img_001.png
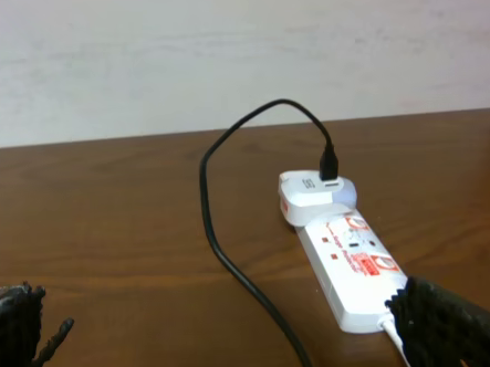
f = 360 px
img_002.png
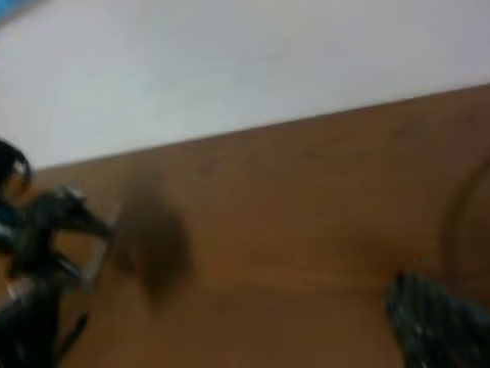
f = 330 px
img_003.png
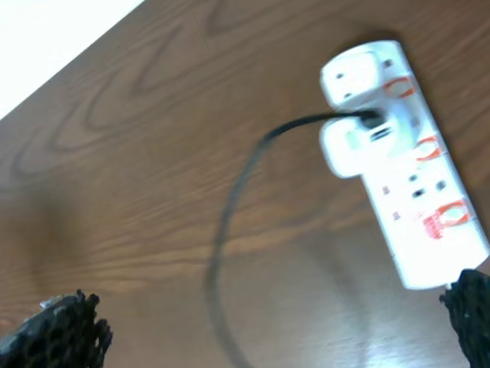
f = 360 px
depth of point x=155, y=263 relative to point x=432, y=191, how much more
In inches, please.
Around 7.2 in
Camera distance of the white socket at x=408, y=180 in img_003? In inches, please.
Around 11.3 in
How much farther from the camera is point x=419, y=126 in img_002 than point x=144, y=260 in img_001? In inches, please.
6.8 in
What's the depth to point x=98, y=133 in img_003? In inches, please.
Around 20.4 in
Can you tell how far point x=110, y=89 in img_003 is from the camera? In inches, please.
Around 19.9 in
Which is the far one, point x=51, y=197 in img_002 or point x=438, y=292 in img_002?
Point x=51, y=197 in img_002
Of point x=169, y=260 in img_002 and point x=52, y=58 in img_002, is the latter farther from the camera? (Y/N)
Y
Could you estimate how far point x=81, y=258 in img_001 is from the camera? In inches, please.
Around 13.8 in
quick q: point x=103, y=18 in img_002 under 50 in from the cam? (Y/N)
Y
